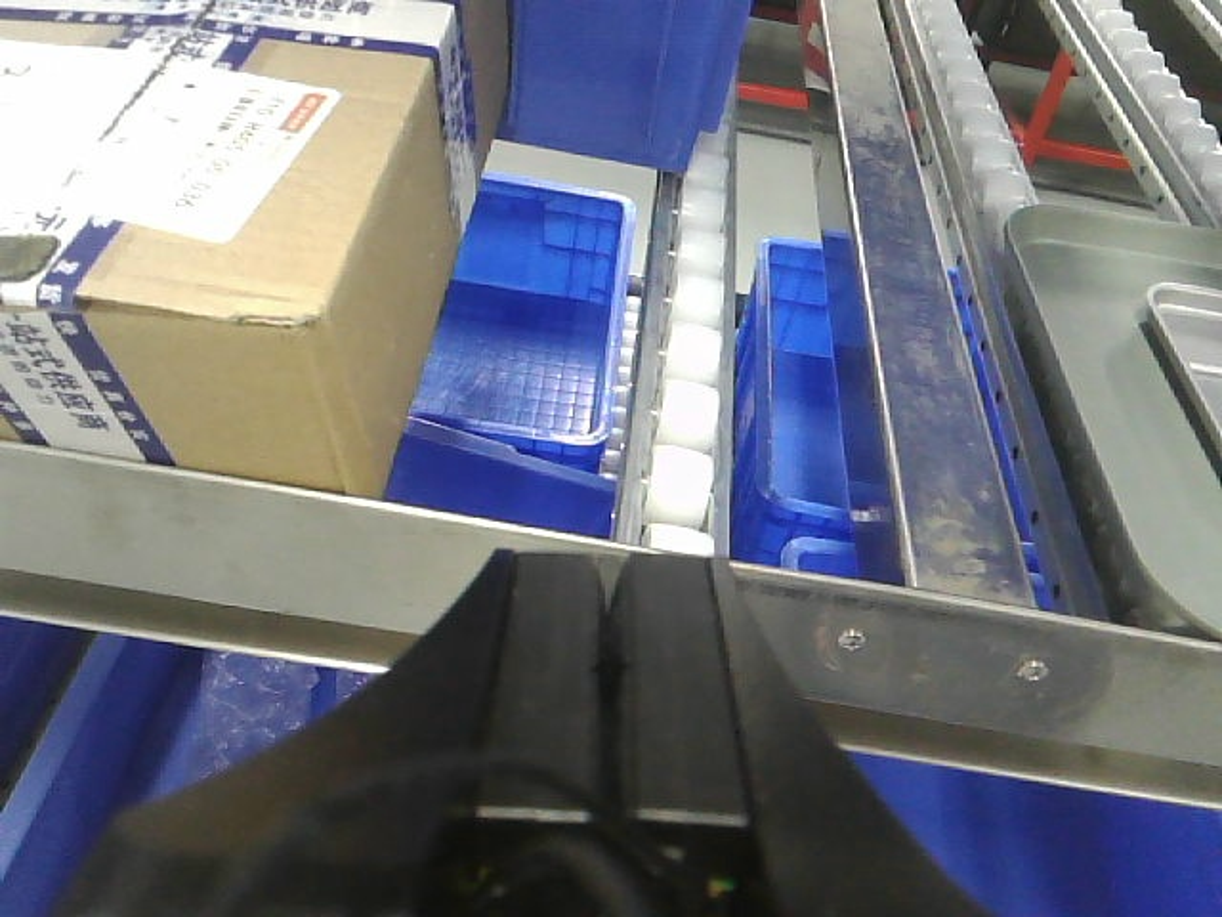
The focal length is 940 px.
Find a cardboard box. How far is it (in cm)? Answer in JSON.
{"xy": [264, 352], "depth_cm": 24.2}
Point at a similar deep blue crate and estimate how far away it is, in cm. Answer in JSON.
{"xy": [621, 81], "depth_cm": 46.9}
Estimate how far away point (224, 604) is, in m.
0.330
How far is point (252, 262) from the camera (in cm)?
24.7
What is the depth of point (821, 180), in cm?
49.1
